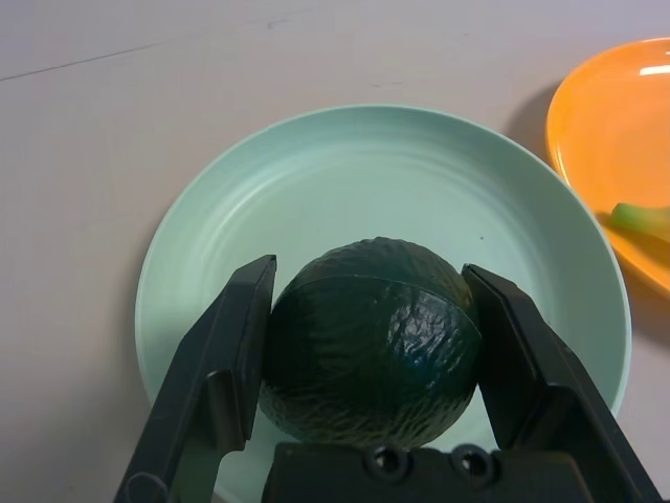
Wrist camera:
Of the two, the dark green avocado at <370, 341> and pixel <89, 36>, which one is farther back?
Pixel <89, 36>.
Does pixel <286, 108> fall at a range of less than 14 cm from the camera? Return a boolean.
False
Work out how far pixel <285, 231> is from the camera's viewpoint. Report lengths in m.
I'd estimate 0.205 m.
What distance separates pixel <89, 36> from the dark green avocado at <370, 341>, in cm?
~33.4 cm
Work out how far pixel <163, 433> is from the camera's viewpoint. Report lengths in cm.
Pixel <163, 433> sits about 6.7 cm away.
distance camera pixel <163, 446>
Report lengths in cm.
I'd estimate 6.5 cm.
